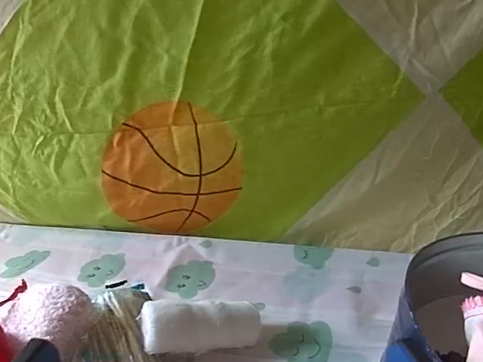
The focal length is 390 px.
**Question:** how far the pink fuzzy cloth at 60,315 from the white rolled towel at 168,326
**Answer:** 6.9 centimeters

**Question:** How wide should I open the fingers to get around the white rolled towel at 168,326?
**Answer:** 3.3 centimeters

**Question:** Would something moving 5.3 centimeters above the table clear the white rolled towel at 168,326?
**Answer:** yes

